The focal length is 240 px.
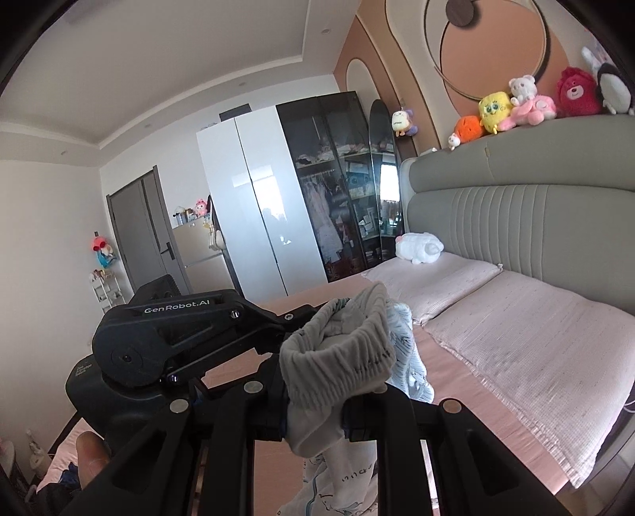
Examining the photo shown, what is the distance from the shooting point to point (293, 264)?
6.735 feet

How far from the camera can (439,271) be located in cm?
93.4

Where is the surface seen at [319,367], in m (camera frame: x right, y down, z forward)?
(0.001, 0.028, 0.075)

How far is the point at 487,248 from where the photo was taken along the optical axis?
0.77 m

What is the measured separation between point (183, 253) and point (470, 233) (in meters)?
2.16

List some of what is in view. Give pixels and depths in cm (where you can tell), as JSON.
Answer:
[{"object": "pink bed", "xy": [457, 373], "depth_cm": 49.9}, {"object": "grey padded headboard", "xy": [528, 222]}, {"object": "white plush", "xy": [419, 248], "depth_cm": 107.9}, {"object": "door", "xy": [139, 234], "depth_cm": 224.2}]

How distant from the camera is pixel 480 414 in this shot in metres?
0.36

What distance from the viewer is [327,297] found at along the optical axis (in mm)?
1201

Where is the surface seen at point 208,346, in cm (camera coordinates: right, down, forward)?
(-5.1, 3.2, 10.5)

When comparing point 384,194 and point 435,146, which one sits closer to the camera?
point 435,146

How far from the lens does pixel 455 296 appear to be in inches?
28.76

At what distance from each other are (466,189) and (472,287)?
1.485 ft

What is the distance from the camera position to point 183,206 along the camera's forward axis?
2.13 metres

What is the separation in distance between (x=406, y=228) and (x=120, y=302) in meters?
2.85

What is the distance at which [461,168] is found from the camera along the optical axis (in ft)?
2.77

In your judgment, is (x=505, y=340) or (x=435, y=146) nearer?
(x=505, y=340)

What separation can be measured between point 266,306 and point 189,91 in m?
2.17
